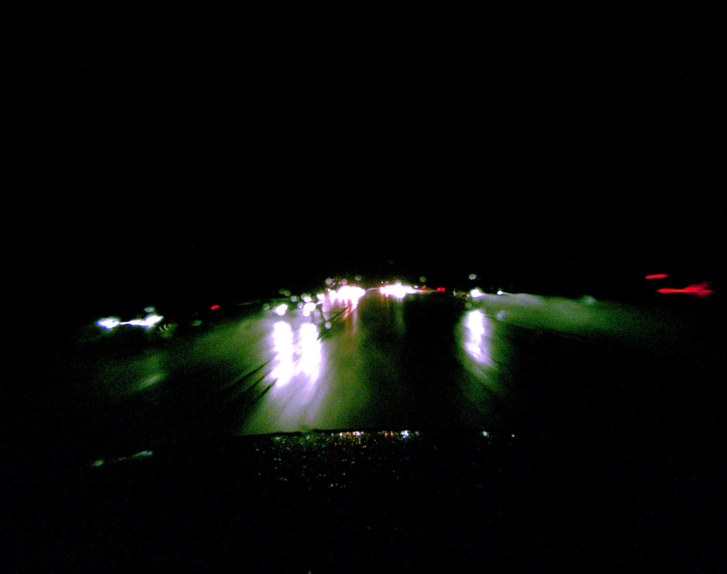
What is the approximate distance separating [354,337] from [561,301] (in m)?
13.7

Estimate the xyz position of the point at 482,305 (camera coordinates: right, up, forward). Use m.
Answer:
(8.76, -1.33, 20.10)

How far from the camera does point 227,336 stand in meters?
11.1

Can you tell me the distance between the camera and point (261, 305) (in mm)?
33621

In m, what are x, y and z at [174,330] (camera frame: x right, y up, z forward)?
(-6.93, -1.61, 10.46)

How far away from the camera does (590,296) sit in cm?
1391

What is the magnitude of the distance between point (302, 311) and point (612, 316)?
49.2ft

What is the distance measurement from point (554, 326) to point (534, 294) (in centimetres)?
1035

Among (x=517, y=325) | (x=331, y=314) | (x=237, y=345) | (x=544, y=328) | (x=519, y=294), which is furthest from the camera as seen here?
(x=519, y=294)

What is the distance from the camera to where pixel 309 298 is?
15.5 meters

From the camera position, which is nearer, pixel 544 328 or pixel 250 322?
pixel 544 328

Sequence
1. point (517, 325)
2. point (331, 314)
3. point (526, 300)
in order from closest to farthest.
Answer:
point (517, 325), point (331, 314), point (526, 300)

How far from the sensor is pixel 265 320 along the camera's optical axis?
16628 millimetres

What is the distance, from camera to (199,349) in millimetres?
8763

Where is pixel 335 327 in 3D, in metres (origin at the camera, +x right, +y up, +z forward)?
(-1.22, -1.76, 12.24)

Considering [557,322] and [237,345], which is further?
[557,322]

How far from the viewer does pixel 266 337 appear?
10.2 metres

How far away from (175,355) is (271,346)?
254 cm

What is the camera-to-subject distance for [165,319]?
10.1m

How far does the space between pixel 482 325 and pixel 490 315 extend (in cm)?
350

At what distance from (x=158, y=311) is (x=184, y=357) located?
214 inches

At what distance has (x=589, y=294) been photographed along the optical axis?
16.9m
